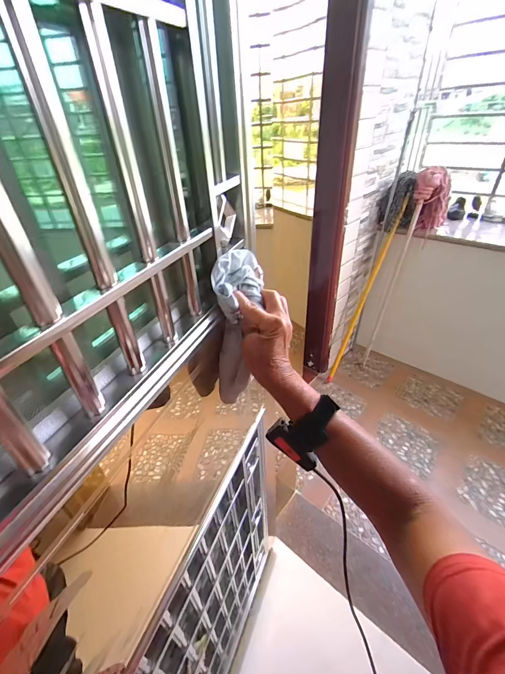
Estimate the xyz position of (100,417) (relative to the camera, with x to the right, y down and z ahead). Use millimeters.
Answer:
(-124, 65, 253)

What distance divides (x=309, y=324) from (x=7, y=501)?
1.672 m

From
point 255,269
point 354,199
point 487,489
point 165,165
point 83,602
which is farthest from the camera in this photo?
point 354,199

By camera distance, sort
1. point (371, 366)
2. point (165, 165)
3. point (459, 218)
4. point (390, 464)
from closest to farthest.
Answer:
point (165, 165) → point (390, 464) → point (459, 218) → point (371, 366)

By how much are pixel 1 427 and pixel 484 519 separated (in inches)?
60.63

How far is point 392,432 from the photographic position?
1559 millimetres

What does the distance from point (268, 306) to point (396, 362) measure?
1761 mm

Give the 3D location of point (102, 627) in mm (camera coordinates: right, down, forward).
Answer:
(-339, 657, 704)

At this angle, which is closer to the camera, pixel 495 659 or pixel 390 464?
pixel 495 659

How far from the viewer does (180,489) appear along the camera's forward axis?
85.3cm

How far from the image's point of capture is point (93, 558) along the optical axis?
2.363ft

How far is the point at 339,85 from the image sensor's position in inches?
45.35

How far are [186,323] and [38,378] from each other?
0.561 feet

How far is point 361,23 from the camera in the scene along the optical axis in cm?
104.3

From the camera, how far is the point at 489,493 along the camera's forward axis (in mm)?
1242

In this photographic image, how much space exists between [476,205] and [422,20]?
0.869 metres

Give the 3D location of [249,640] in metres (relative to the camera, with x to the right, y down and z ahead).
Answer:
(-0.009, 0.876, 0.899)

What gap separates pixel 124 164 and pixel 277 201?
92.6 cm

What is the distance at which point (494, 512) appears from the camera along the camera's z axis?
3.878 ft

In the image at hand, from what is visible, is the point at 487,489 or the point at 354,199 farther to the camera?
the point at 354,199

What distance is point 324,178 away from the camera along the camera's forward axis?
53.45 inches

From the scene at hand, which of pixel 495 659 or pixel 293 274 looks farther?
pixel 293 274

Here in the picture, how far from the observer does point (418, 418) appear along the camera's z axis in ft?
5.452
